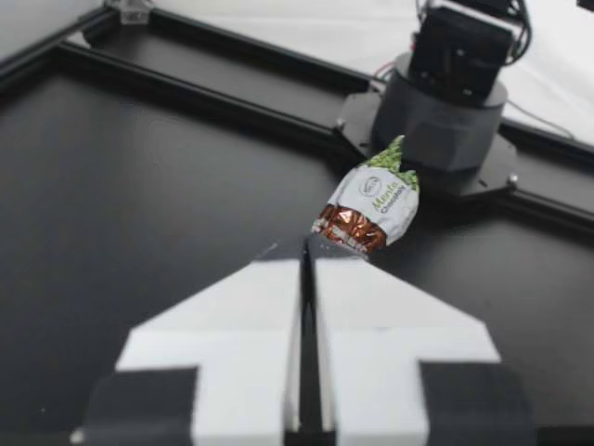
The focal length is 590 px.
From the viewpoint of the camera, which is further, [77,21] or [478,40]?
[77,21]

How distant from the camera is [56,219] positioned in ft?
1.504

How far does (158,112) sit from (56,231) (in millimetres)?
203

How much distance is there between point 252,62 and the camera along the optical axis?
2.451ft

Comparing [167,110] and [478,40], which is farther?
[167,110]

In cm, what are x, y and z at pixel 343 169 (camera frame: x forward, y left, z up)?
(59.5, -2.8, 5.0)

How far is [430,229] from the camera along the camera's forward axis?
546 mm

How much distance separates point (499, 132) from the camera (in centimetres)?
73.2

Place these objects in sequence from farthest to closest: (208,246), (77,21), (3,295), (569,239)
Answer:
(77,21), (569,239), (208,246), (3,295)

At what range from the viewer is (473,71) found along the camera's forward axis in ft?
1.787

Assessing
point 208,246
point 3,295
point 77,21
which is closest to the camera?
point 3,295

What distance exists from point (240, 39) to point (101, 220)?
1.252ft

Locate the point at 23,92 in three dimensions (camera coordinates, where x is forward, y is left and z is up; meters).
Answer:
(0.590, 0.292, 0.127)

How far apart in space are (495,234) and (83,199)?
1.212 ft

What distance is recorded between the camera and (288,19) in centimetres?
87.8

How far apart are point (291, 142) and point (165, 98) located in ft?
0.478

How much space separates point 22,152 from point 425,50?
0.372m

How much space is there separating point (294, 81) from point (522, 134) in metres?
0.286

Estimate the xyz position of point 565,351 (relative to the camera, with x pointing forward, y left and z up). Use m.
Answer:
(0.458, -0.193, -0.102)

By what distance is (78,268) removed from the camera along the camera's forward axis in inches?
16.73

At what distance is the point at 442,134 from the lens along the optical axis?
1.872ft

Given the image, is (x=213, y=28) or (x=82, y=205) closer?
(x=82, y=205)

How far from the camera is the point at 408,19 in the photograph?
98.4cm
